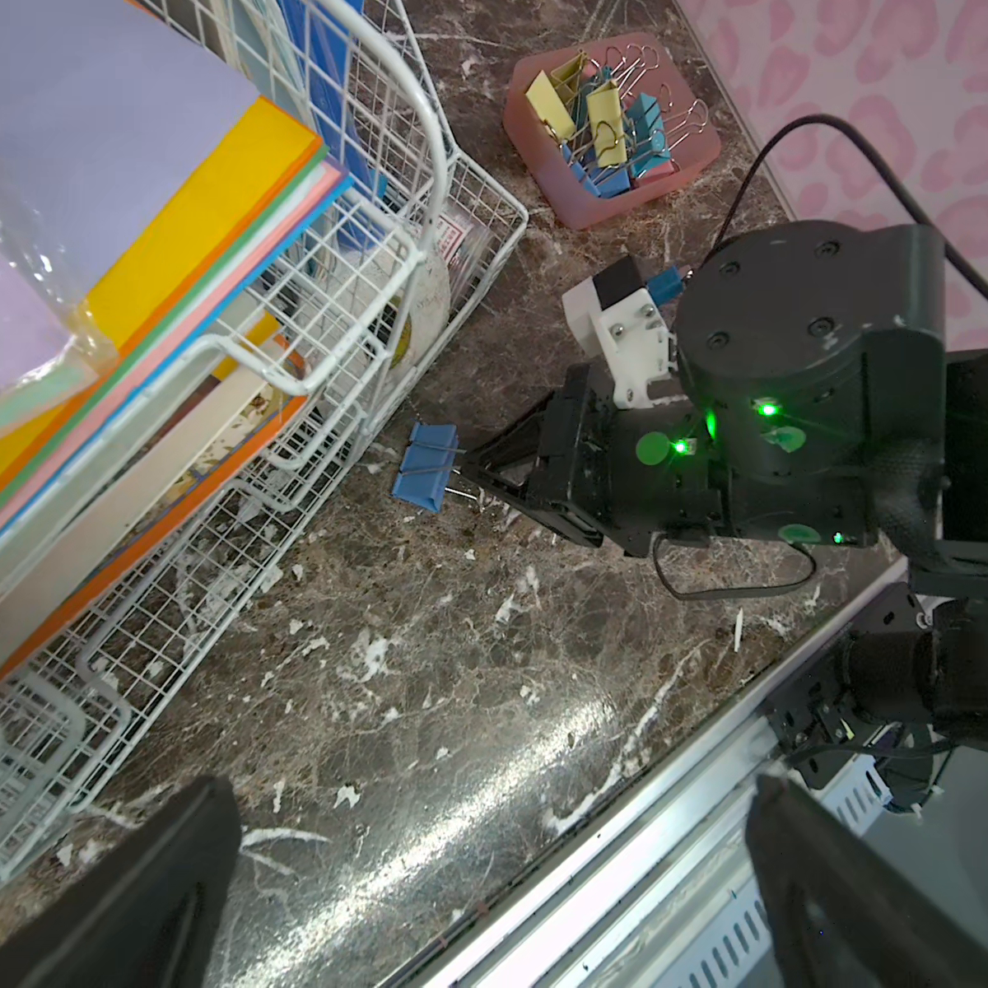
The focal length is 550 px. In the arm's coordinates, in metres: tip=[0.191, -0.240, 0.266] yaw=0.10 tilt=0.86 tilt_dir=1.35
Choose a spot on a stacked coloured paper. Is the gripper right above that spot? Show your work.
Stacked coloured paper: at (198, 257)
Spot straight below the gripper: (341, 730)
Error right in the picture ≈ -0.067 m
Error up in the picture ≈ 0.119 m
Picture right, in the arm's axes = (cos(yaw), sin(yaw)) = (cos(0.10), sin(0.10)) = (0.995, 0.100)
Picture up, in the arm's axes = (-sin(yaw), cos(yaw)) = (-0.100, 0.995)
Move = error right × picture right + error up × picture up = -0.067 × (0.995, 0.100) + 0.119 × (-0.100, 0.995) = (-0.079, 0.112) m
New position = tip + move = (0.191, -0.240) + (-0.079, 0.112) = (0.112, -0.128) m
Length of the move = √((-0.079)² + 0.112²) = 0.137 m
Lined up (within 0.02 m)? 0.137 ≥ 0.02, so no
